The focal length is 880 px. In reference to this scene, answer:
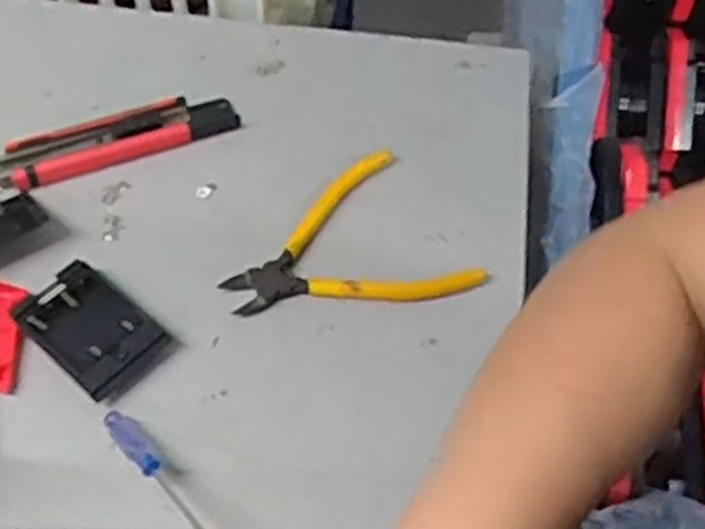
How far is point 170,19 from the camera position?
67.2 centimetres

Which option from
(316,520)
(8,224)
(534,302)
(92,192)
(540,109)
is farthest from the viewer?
(540,109)

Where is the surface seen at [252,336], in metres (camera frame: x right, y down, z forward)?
(-0.057, 0.042, 0.503)

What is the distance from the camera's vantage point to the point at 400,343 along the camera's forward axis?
1.671 feet

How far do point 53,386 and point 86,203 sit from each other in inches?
5.58

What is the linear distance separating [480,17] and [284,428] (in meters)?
0.800

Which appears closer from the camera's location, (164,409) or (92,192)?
(164,409)

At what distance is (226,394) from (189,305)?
6.5 cm

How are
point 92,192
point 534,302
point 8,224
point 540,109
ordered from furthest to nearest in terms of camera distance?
point 540,109 > point 92,192 > point 8,224 > point 534,302

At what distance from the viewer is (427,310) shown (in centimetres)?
51.9

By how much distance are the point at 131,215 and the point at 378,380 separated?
0.629ft

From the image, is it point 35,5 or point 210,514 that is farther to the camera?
point 35,5

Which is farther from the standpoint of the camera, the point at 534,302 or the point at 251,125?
the point at 251,125

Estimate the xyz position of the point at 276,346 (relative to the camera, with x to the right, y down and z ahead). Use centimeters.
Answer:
(-4.4, 4.7, 50.2)

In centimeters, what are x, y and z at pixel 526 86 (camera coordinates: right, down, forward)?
(12.9, -13.2, 65.4)

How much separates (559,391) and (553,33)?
382mm

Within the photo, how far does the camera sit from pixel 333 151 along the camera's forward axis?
0.604m

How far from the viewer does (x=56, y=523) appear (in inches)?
17.81

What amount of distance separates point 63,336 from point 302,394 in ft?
0.455

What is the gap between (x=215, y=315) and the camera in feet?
1.679

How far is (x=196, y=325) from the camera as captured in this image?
50.9cm

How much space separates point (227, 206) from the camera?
570 mm

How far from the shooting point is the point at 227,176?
1.904 ft
